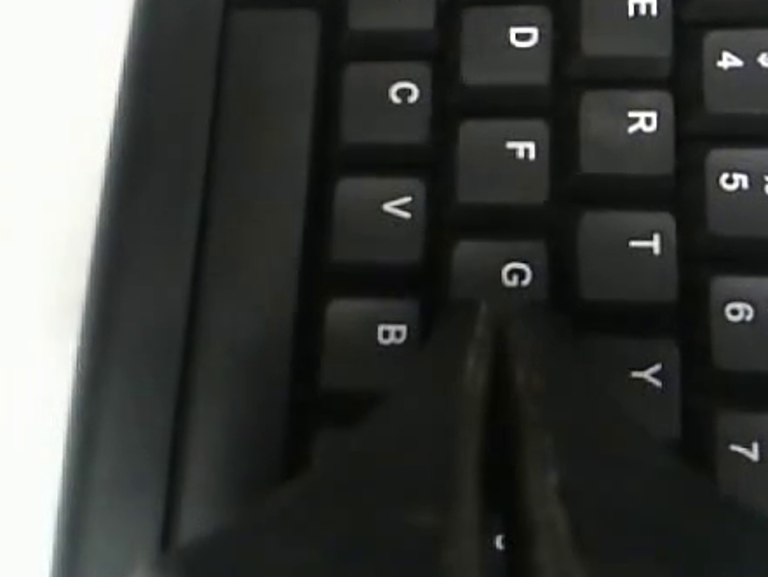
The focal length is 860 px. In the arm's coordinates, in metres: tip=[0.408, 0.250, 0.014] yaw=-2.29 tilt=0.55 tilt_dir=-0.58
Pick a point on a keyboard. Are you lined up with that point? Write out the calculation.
Keyboard: pixel (624, 56)
Where the gripper would land: (500, 402)
Error right in the image ≈ 0.019 m
Error up in the image ≈ 0.053 m
Image right, in the arm's axes = (cos(yaw), sin(yaw)) = (cos(-2.29), sin(-2.29)) = (-0.659, -0.752)
Image up, in the arm's axes = (-sin(yaw), cos(yaw)) = (0.752, -0.659)
Move = error right * image right + error up * image up = 0.019 * (-0.659, -0.752) + 0.053 * (0.752, -0.659) = (0.027, -0.049) m
New position = tip + move = (0.408, 0.250) + (0.027, -0.049) = (0.435, 0.201) m
Length of the move = sqrt(0.027^2 + (-0.049)^2) = 0.056 m
Lined up (within 0.02 m)? 0.056 >= 0.02, so no
